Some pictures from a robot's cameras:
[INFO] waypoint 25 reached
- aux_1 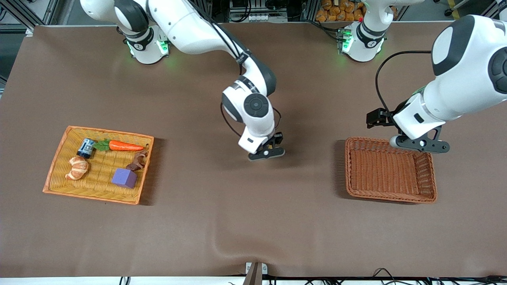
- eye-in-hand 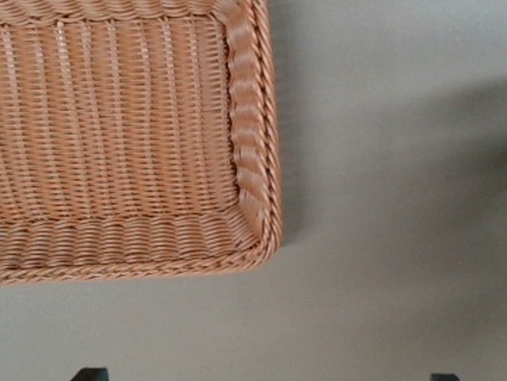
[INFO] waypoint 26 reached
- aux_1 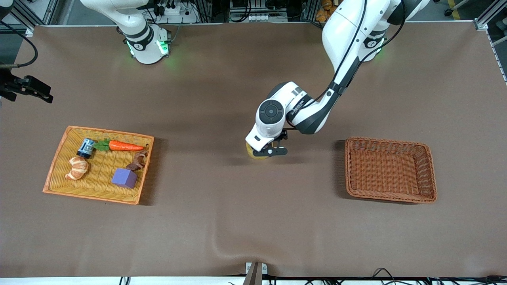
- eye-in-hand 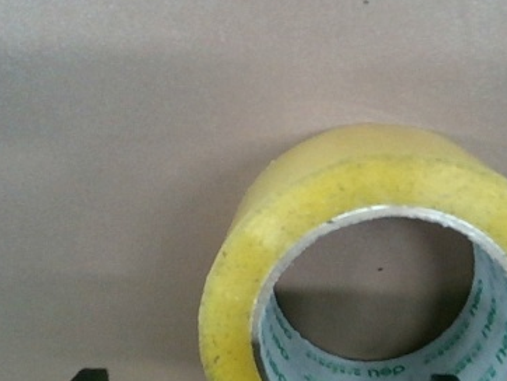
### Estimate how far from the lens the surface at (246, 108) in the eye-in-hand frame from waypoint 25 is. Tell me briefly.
About 17.8 in from the camera.

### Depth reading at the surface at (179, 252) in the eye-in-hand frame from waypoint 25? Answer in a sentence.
The depth is 18.7 in.

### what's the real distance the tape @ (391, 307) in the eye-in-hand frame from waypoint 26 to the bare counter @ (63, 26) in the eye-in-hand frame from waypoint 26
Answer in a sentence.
It's about 5.9 in.

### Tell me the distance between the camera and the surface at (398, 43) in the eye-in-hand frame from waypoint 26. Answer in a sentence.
Its depth is about 6.9 in.

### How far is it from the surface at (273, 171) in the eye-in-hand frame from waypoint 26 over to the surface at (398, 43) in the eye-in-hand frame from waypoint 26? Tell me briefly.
roughly 2.3 in

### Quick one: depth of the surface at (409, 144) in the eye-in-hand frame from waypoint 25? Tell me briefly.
Close to 19.5 in.

